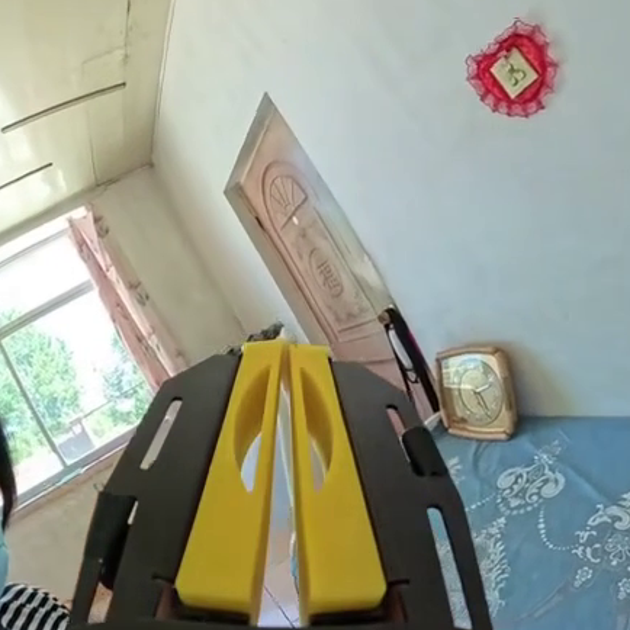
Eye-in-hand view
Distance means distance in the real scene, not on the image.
measured distance the spot at <279, 277> to the spot at <243, 209> = 2 feet
camera-to-spot at <559, 270> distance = 4 feet
3D distance between the spot at <559, 270> and the spot at <457, 129> = 2 feet
the spot at <246, 211> distance to camera = 10 feet
